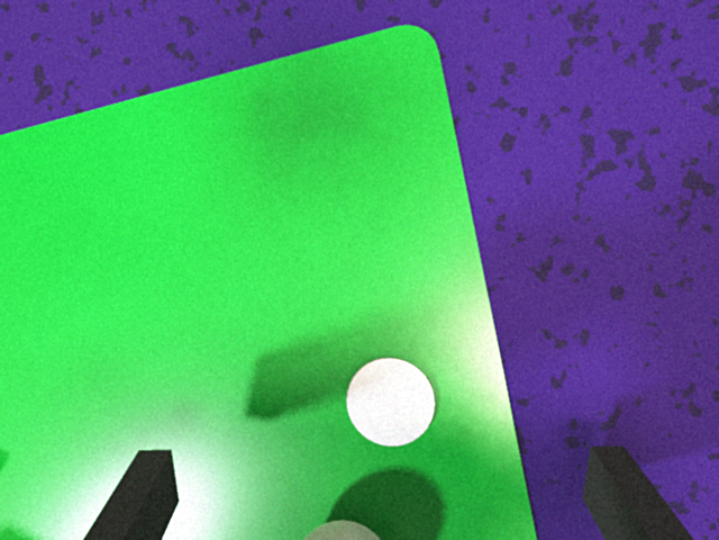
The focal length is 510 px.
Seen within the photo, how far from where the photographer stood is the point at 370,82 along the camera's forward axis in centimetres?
12.7

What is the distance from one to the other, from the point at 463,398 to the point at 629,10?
3.91 inches

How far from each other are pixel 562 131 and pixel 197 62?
9.5 centimetres

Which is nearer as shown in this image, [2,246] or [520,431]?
[520,431]

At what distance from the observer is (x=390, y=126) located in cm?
12.7

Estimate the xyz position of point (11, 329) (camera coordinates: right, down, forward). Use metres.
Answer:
(-0.099, 0.017, 0.145)

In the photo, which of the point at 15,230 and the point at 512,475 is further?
the point at 15,230

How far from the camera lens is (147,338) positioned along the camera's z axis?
13.8cm

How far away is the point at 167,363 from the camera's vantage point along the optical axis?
0.451 ft

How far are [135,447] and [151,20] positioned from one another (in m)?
0.116

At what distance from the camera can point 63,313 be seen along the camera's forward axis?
14.2 centimetres

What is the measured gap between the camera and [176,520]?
13.8cm

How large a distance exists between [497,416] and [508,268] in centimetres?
3.6

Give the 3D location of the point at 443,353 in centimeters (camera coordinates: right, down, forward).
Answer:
(2.1, 2.1, 12.6)

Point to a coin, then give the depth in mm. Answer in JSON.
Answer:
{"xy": [391, 401], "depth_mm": 126}

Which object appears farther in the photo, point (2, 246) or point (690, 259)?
point (2, 246)

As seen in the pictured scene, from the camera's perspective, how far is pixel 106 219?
0.139m

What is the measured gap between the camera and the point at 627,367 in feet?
0.394
